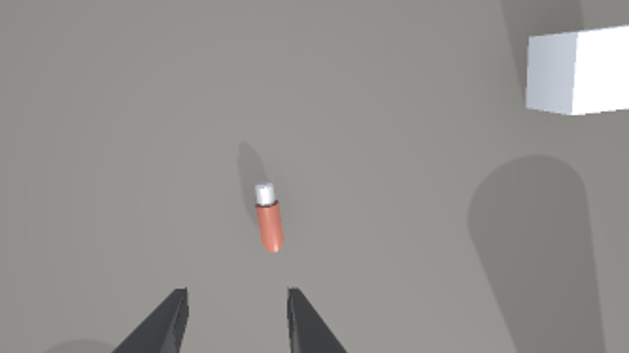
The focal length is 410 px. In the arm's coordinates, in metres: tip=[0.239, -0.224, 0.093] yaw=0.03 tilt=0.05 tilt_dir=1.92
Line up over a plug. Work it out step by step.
Plug: at (269, 218)
Going straight down, the gripper lands at: (247, 221)
Error right in the image ≈ 0.014 m
Error up in the image ≈ 0.008 m
Image right, in the arm's axes = (cos(yaw), sin(yaw)) = (cos(0.03), sin(0.03)) = (1.000, 0.030)
Image up, in the arm's axes = (-sin(yaw), cos(yaw)) = (-0.030, 1.000)
Move = error right × image right + error up × image up = 0.014 × (1.000, 0.030) + 0.008 × (-0.030, 1.000) = (0.014, 0.008) m
Target = tip + move = (0.239, -0.224) + (0.014, 0.008) = (0.253, -0.216) m
Distance to move = √(0.014² + 0.008²) = 0.016 m
Lined up to begin with (within 0.02 m)? 0.016 < 0.02, so yes
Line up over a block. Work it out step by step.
Block: at (584, 70)
Going straight down, the gripper lands at: (247, 221)
Error right in the image ≈ 0.175 m
Error up in the image ≈ 0.099 m
Image right, in the arm's axes = (cos(yaw), sin(yaw)) = (cos(0.03), sin(0.03)) = (1.000, 0.030)
Image up, in the arm's axes = (-sin(yaw), cos(yaw)) = (-0.030, 1.000)
Move = error right × image right + error up × image up = 0.175 × (1.000, 0.030) + 0.099 × (-0.030, 1.000) = (0.172, 0.104) m
Target = tip + move = (0.239, -0.224) + (0.172, 0.104) = (0.411, -0.120) m
Distance to move = √(0.172² + 0.104²) = 0.201 m
Lined up to begin with (within 0.02 m)? 0.201 ≥ 0.02, so no
